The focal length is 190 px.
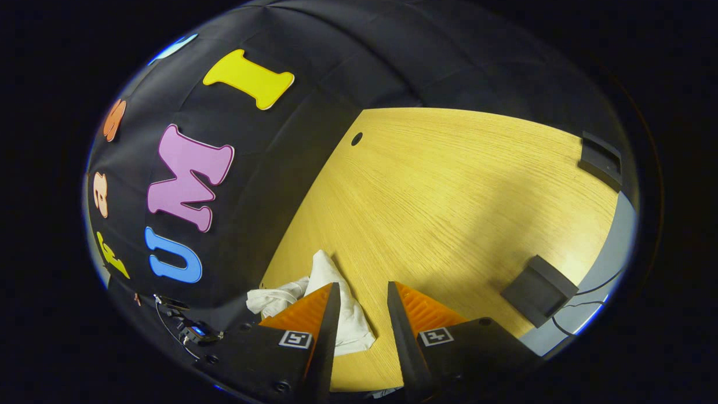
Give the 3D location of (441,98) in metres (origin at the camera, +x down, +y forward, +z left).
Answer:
(-0.441, 0.544, -0.306)

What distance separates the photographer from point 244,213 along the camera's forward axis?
601mm

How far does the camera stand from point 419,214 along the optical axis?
25.9 centimetres

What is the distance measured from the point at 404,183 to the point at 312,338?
290 millimetres

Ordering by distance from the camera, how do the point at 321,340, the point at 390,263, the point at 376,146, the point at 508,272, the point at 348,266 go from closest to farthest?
the point at 321,340, the point at 508,272, the point at 390,263, the point at 348,266, the point at 376,146

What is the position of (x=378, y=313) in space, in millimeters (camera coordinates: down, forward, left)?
(190, 233, -29)

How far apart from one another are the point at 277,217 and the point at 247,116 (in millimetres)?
450

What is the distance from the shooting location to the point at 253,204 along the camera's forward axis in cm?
60.9

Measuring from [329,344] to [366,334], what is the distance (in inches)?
8.13

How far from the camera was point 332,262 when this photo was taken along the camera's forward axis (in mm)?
337

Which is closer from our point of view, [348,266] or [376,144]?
[348,266]

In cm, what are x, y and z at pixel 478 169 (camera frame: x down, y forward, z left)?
(-4.9, 20.3, -15.5)

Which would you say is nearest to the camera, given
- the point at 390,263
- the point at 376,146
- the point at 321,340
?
the point at 321,340

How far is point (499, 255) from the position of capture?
14.4 cm

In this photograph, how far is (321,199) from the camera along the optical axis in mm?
586

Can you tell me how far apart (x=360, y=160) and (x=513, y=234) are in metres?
0.409

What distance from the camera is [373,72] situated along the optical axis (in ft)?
1.760

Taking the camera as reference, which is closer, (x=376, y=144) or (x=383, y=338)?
(x=383, y=338)

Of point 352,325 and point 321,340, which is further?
point 352,325

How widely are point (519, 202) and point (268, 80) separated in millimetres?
688

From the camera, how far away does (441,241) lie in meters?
0.211

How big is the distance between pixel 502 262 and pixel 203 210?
78.1cm

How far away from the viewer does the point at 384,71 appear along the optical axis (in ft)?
1.748
